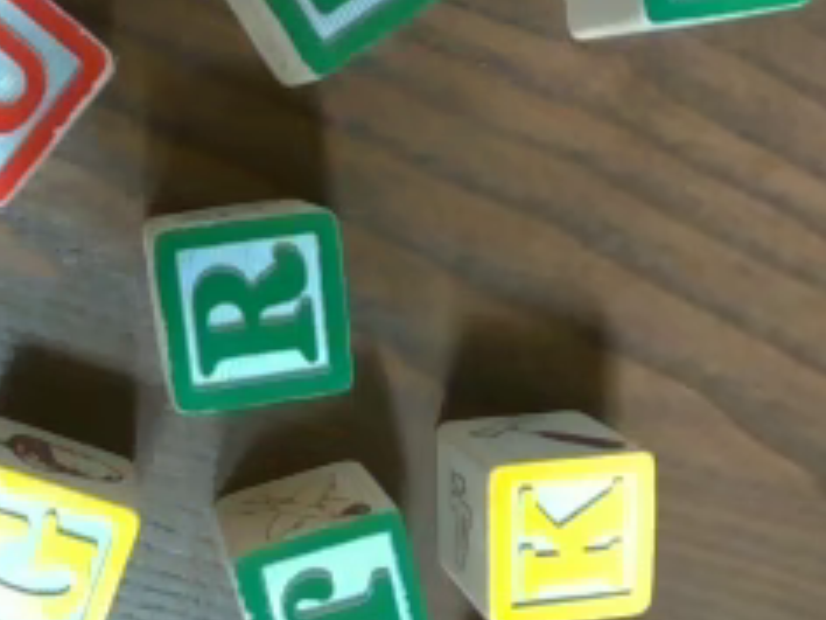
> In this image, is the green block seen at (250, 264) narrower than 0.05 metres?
Yep
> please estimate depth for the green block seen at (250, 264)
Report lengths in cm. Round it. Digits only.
18
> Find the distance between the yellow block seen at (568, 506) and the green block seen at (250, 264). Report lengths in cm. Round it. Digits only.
7
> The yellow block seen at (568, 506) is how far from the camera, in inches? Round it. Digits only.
8
